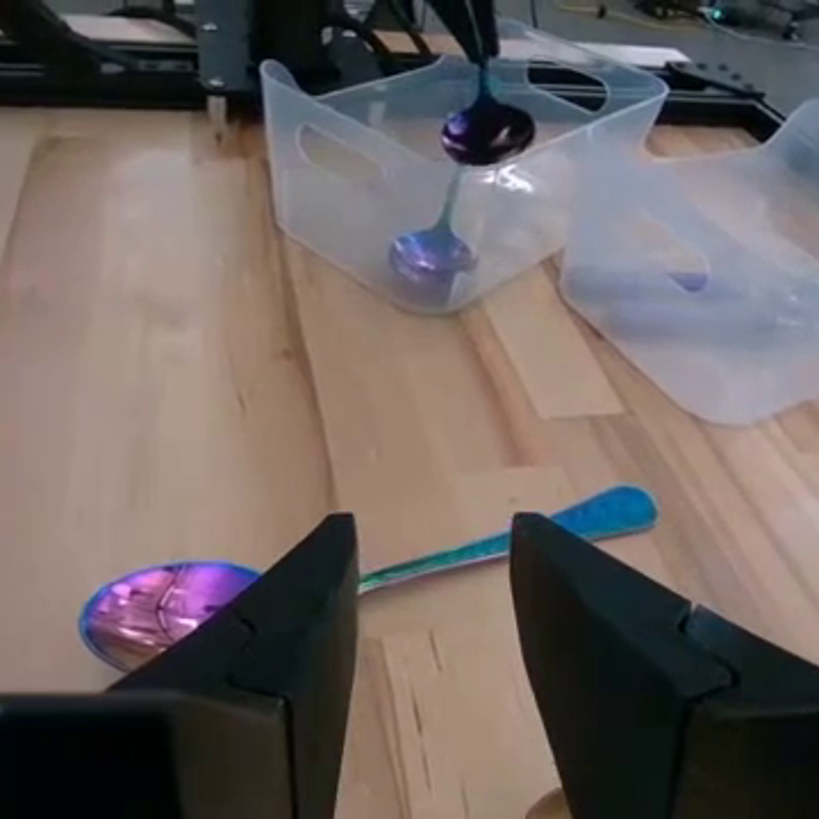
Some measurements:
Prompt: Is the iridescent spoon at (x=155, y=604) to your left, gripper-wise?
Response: yes

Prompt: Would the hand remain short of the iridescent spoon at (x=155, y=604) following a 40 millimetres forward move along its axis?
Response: yes

